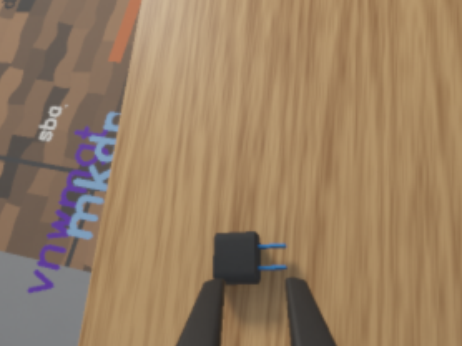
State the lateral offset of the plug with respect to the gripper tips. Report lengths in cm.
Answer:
Left: 0.8 centimetres.
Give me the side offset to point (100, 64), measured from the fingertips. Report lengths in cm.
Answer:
Left: 11.2 centimetres.
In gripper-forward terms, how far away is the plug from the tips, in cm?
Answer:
10.3 centimetres.
